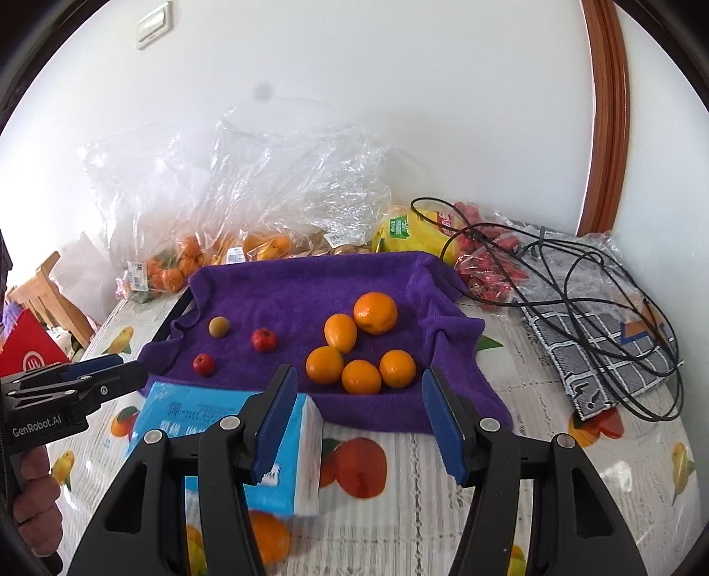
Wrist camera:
Query: Compute the depth of the point at 240,112 in camera coordinates. [centimeters]
Result: 24.9
Query: Compute the depth of the point at 535,269 in camera coordinates. [centimeters]
Result: 29.1
Query: Compute the depth of the point at 368,326 in camera coordinates. [centimeters]
Result: 26.7
Query: Compute the depth of the point at 582,302 in camera coordinates. [centimeters]
Result: 25.1
Query: Compute the depth of the point at 408,251 in camera coordinates. [centimeters]
Result: 34.2
